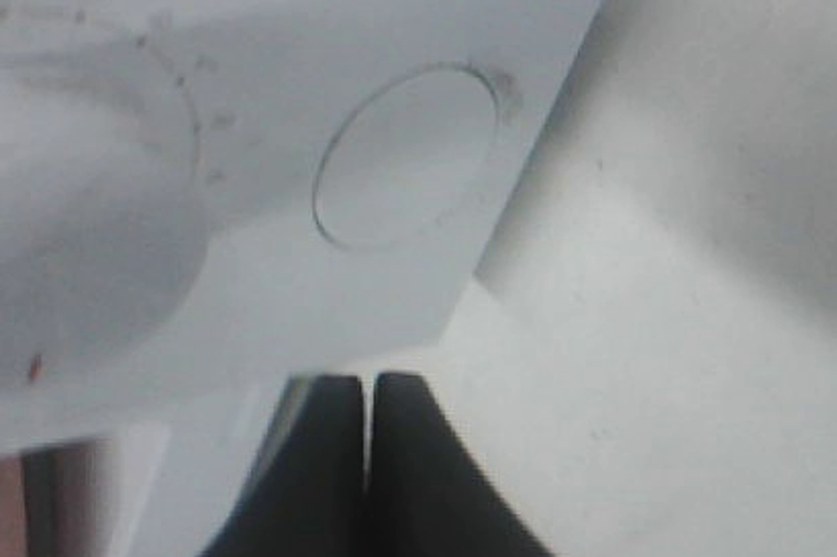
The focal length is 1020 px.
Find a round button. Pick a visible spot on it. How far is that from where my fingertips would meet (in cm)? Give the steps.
Where the fingertips would meet: pixel (359, 450), depth ~ 12.0 cm
Round button: pixel (405, 162), depth ~ 15.7 cm
Ahead = object depth - fingertip depth = 15.7 - 12.0 = 3.7 cm
Right of the fingertips ~ 0.7 cm
Down from the fingertips ~ -3.5 cm
Distance = sqrt(ahead**2 + right**2 + down**2) = sqrt(3.7**2 + 0.7**2 + (-3.5)**2) = 5.1 cm
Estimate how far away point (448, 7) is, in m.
0.144
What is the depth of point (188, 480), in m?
0.177
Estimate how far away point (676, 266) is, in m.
0.175
